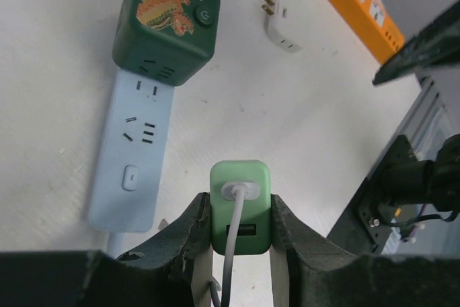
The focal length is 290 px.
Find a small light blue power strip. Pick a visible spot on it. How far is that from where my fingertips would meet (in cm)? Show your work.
Where the fingertips would meet: pixel (249, 195), depth: about 14.9 cm
Small light blue power strip: pixel (132, 147), depth: about 21.2 cm
Ahead = object depth - fingertip depth = 21.2 - 14.9 = 6.3 cm
Right of the fingertips: about -8.6 cm
Down from the fingertips: about -2.7 cm
Straight-line distance = sqrt(ahead^2 + right^2 + down^2) = sqrt(6.3^2 + (-8.6)^2 + (-2.7)^2) = 11.0 cm
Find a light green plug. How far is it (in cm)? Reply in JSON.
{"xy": [229, 171], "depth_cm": 13.0}
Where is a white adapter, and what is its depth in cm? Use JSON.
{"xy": [283, 26], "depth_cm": 33.6}
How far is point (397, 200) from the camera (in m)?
0.419
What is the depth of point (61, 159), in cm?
19.8
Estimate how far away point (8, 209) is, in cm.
17.6
